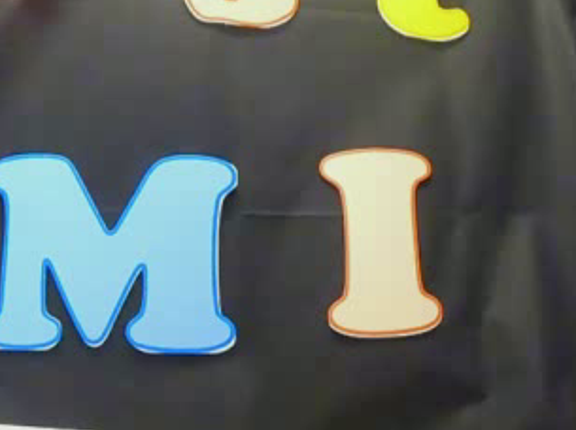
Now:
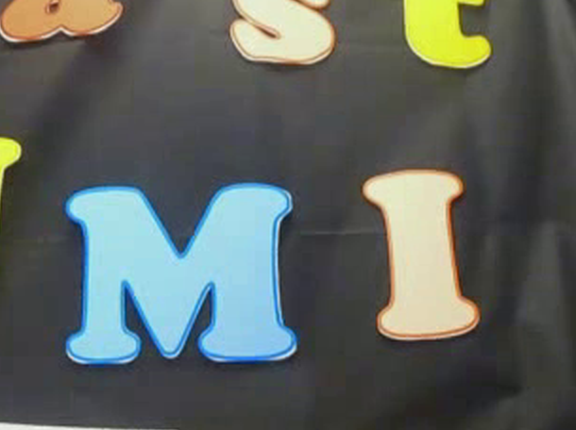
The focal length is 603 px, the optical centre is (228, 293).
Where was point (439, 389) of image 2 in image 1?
[393, 392]
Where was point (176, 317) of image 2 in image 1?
[102, 301]
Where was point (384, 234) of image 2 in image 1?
[340, 218]
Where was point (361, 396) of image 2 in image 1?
[306, 398]
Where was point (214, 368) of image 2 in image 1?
[142, 360]
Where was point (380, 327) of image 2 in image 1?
[331, 321]
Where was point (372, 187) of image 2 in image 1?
[330, 165]
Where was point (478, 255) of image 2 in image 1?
[445, 245]
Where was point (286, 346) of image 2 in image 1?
[223, 338]
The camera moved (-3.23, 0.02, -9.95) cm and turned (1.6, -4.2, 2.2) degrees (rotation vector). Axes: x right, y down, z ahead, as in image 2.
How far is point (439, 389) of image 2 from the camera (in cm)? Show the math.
Match in image 1: (393, 392)
Lens distortion: too large to triangulate
Depth by eye ≈ 86.4 cm
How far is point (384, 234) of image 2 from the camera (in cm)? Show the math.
Match in image 1: (340, 218)
Lens distortion: too large to triangulate
Depth by eye ≈ 90.3 cm
